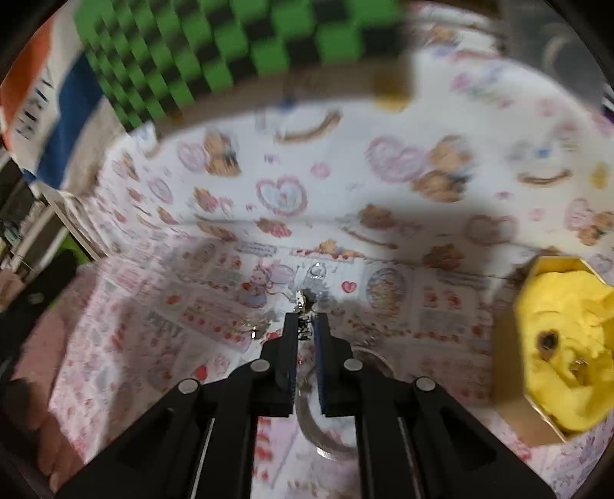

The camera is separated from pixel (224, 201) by 168 millimetres.
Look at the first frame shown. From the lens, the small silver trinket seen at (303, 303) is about 155 millimetres away.
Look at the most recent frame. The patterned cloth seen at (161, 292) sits 200 millimetres from the camera.
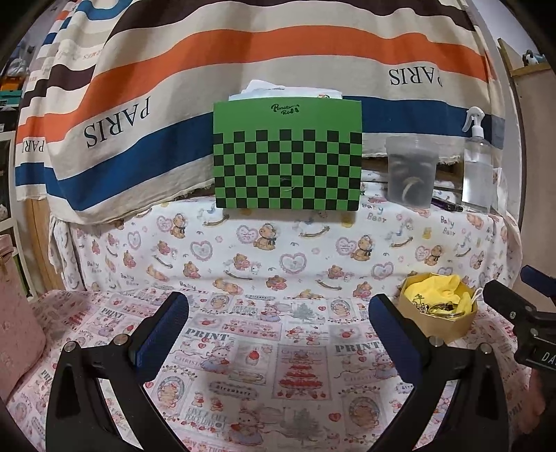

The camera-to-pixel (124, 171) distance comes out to 250 millimetres.
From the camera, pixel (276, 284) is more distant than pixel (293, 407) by 170 millimetres.
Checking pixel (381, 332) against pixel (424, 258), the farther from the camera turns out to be pixel (424, 258).
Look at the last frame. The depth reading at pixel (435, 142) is 278 millimetres.
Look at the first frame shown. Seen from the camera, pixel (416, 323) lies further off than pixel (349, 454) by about 40 millimetres.
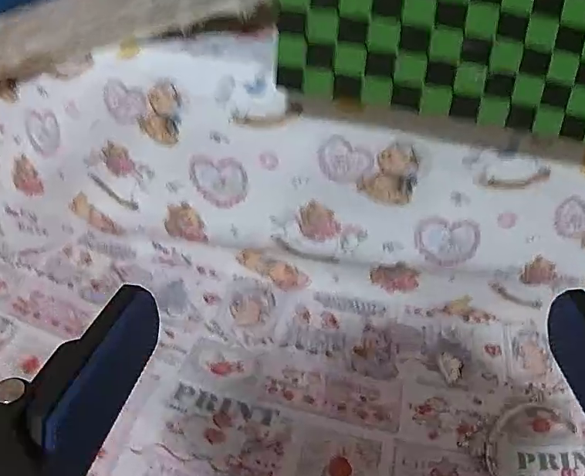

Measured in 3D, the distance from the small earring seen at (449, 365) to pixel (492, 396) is 31 millimetres.
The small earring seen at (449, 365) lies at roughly 254 millimetres from the camera.
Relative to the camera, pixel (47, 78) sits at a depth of 261 millimetres.
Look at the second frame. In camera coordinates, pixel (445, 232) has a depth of 248 millimetres.
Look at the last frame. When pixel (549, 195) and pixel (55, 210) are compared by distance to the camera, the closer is pixel (549, 195).
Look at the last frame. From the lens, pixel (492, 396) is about 237 millimetres away.
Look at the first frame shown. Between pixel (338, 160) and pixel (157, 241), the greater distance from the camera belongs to pixel (157, 241).
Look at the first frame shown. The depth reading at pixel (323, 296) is 164 millimetres.
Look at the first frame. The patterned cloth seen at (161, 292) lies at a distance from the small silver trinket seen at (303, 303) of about 148 millimetres.
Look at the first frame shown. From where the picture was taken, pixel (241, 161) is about 133 millimetres away.
